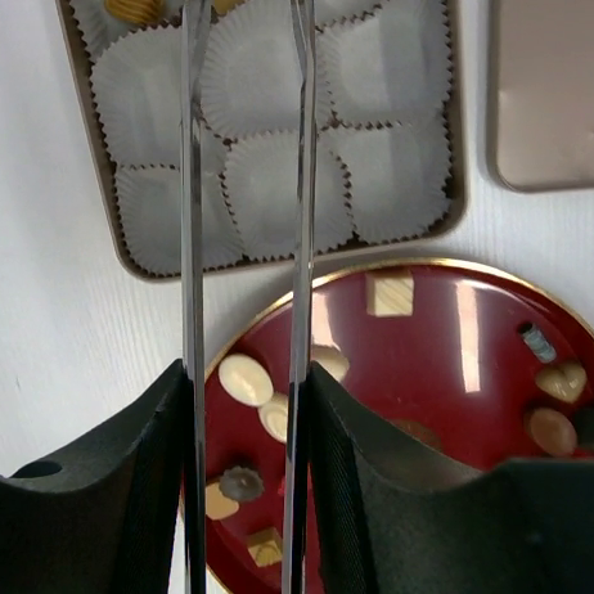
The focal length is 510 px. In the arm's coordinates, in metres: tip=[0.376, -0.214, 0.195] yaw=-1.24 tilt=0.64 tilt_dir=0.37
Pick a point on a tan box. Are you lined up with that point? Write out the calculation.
Tan box: at (354, 250)
Where the gripper would land if lowered vertically: (254, 273)
Gap right in the image: about 0.056 m
Gap up in the image: about 0.020 m
Image right, in the arm's axes = (cos(yaw), sin(yaw)) = (cos(-1.24), sin(-1.24)) = (0.325, -0.946)
Image up, in the arm's axes = (-sin(yaw), cos(yaw)) = (0.946, 0.325)
Move = gap right * image right + gap up * image up = 0.056 * (0.325, -0.946) + 0.020 * (0.946, 0.325) = (0.037, -0.046) m
New position = tip + move = (0.376, -0.214) + (0.037, -0.046) = (0.413, -0.260) m
Length of the move = sqrt(0.037^2 + (-0.046)^2) = 0.059 m
Lined up (within 0.02 m)? 0.059 >= 0.02, so no
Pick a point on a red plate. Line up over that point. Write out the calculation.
Red plate: at (449, 372)
Where the gripper would land if lowered vertically: (254, 273)
Gap right in the image: about 0.129 m
Gap up in the image: about -0.064 m
Image right, in the arm's axes = (cos(yaw), sin(yaw)) = (cos(-1.24), sin(-1.24)) = (0.325, -0.946)
Image up, in the arm's axes = (-sin(yaw), cos(yaw)) = (0.946, 0.325)
Move = gap right * image right + gap up * image up = 0.129 * (0.325, -0.946) + (-0.064) * (0.946, 0.325) = (-0.019, -0.143) m
New position = tip + move = (0.376, -0.214) + (-0.019, -0.143) = (0.357, -0.357) m
Length of the move = sqrt((-0.019)^2 + (-0.143)^2) = 0.144 m
Already lined up (within 0.02 m)? 0.144 >= 0.02, so no
